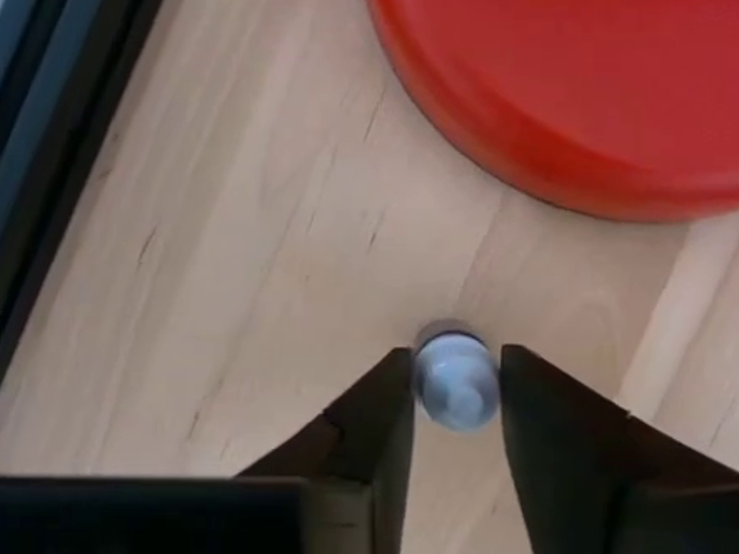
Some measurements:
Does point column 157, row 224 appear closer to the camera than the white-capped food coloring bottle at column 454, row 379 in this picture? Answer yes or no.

no

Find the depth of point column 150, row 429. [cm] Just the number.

13.3

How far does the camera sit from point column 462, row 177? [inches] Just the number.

5.1

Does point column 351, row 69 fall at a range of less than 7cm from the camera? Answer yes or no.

no

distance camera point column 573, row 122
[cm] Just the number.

10.4

